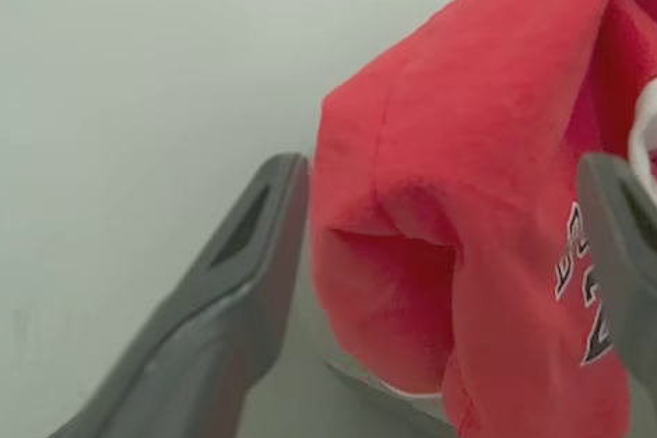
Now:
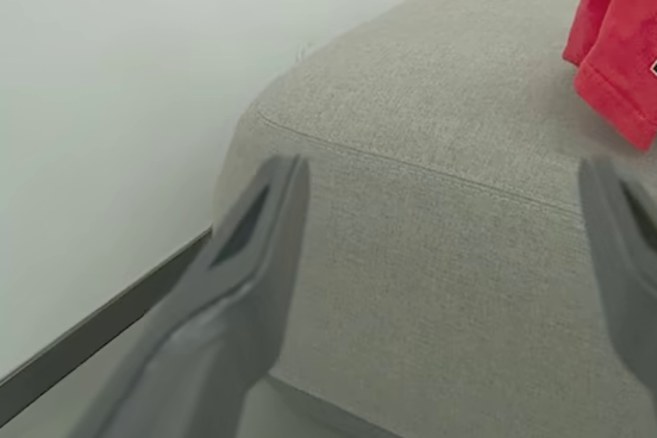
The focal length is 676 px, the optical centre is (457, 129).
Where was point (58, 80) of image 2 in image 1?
[167, 135]
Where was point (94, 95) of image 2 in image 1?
[196, 145]
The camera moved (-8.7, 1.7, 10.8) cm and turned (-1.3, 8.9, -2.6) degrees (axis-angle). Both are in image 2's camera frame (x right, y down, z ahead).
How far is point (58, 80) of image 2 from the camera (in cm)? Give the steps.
Match in image 1: (167, 135)
Lens distortion: too large to triangulate
Estimated depth ≈ 59.8 cm
